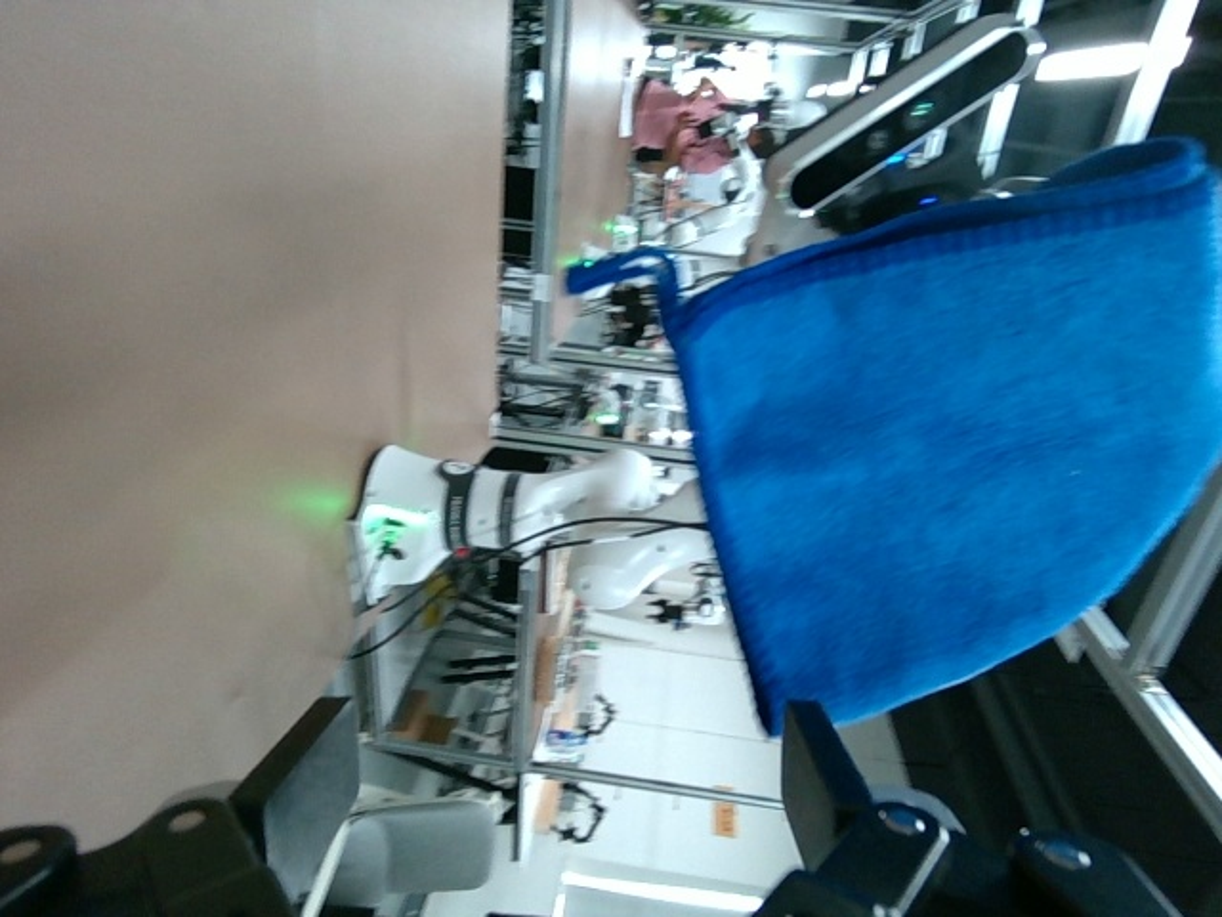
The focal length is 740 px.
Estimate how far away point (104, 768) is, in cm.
56.2
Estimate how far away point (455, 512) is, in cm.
104.0
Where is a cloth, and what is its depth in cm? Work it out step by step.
Pixel: (957, 405)
Opposite edges: (912, 215), (1048, 635)
Apparent size = sqrt((1048 - 912)**2 + (635 - 215)**2) = 441 px
Physical size ~ 11.3 cm
Distance = focal length * physical size / apparent size = 740 * 11.3 / 441 = 19.0 cm
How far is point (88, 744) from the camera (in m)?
0.54
